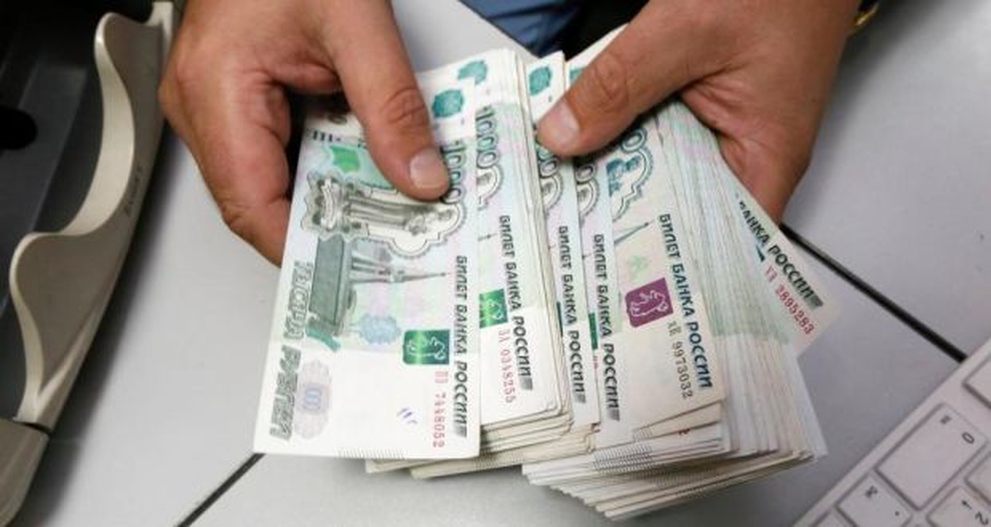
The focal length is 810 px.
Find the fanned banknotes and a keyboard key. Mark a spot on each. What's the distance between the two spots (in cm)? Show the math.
Fanned banknotes: at (544, 307), depth ≈ 25.5 cm
Keyboard key: at (931, 455), depth ≈ 25.5 cm
Difference across the image ≈ 13.0 cm
Depth difference = 25.5 − 25.5 = 0.0 cm
Total distance = √(difference across the image² + depth difference²) = √(13.0² + 0.0²) = 13.0 cm
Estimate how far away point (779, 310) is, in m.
0.252
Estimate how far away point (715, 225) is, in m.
0.260
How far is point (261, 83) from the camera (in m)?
0.276
